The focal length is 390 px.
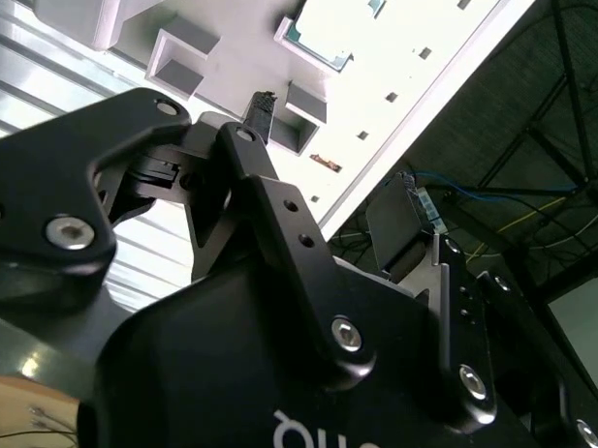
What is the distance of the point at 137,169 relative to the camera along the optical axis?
0.098m

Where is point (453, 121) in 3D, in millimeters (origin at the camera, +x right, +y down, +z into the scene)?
(469, -313, 1163)

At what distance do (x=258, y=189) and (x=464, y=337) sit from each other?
0.058 metres

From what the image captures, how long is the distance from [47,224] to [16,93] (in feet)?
1.139

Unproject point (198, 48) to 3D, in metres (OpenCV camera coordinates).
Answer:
(-0.067, -0.117, 0.255)

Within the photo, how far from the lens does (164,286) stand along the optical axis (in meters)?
0.471

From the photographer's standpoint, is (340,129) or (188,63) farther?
(340,129)

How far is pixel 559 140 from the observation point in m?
1.182

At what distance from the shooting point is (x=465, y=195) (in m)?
1.313

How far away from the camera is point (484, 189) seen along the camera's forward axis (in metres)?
1.187

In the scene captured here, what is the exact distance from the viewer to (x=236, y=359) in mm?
64

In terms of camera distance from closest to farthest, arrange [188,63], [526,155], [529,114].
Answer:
[188,63] < [529,114] < [526,155]

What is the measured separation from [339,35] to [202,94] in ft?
0.391

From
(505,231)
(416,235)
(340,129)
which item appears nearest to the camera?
(416,235)

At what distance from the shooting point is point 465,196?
1313mm

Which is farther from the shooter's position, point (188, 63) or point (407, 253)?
point (188, 63)

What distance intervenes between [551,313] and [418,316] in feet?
4.377

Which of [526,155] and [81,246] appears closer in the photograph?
[81,246]

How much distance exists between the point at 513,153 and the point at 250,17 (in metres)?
1.186

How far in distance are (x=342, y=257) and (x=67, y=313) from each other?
149.2 cm

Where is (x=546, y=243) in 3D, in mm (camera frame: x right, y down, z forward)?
(938, 73, 1441)

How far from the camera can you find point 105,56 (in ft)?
0.987

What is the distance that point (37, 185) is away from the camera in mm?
65
